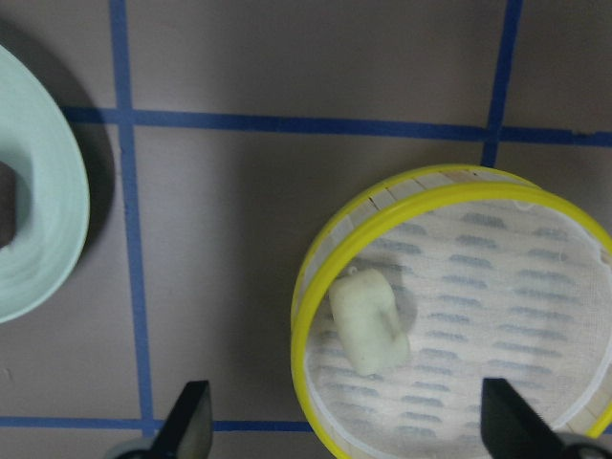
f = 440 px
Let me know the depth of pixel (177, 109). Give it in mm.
It's 283 millimetres away.
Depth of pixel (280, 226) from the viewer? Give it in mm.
309 millimetres, roughly.
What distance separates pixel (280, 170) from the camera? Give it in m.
It's about 0.297 metres away.
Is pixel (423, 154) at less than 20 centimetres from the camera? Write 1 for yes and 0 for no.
0
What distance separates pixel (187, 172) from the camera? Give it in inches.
About 11.6 inches from the camera.
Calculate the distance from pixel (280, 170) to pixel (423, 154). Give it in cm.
approx 9.6 centimetres
